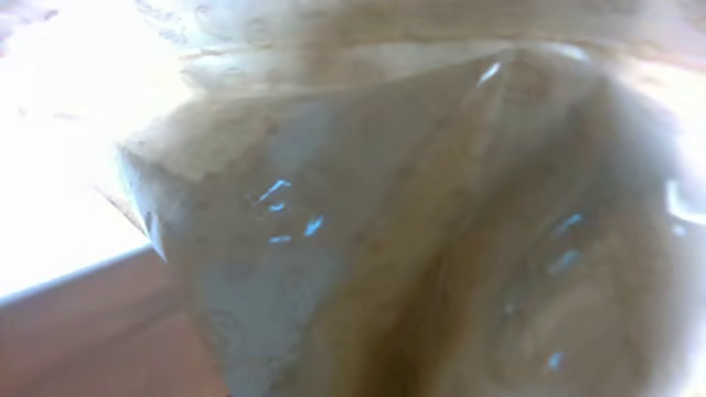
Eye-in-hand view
Looking through the camera, the point at <31, 279> is about 50.0 centimetres away.
Looking through the camera, the point at <47, 325> is about 47.4 centimetres away.
Looking through the camera, the point at <130, 258> is about 51.3 centimetres away.
Looking through the camera, the point at <47, 351> is about 45.6 centimetres away.
Looking through the camera, the point at <88, 254> is about 50.2 centimetres away.
